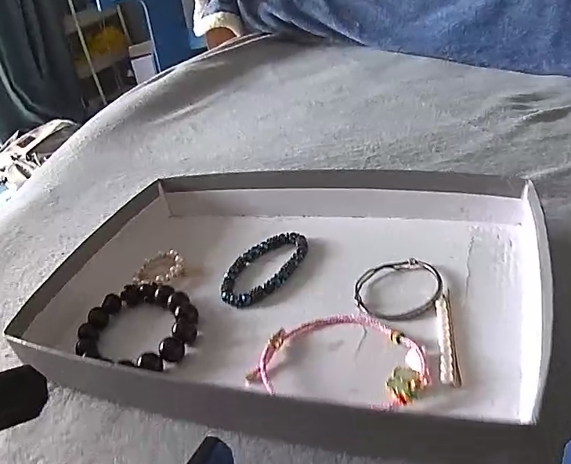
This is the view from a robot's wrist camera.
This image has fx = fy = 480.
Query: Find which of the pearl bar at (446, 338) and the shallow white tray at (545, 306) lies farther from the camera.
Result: the pearl bar
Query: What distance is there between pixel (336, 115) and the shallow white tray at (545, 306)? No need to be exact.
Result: about 39 centimetres
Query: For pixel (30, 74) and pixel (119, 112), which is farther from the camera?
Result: pixel (30, 74)
